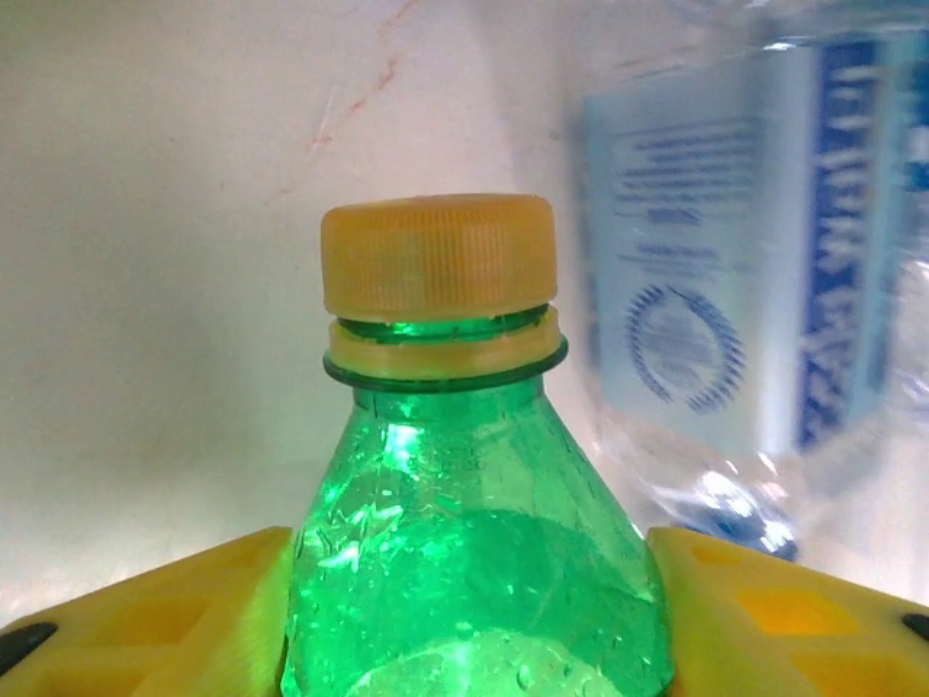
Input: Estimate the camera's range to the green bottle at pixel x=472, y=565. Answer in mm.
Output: 69 mm
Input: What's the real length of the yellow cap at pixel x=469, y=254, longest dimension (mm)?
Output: 29 mm
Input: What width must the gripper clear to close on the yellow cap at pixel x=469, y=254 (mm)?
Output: 14 mm
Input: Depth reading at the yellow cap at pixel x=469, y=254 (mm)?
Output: 63 mm
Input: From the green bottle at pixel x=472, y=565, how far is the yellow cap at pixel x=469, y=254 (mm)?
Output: 37 mm
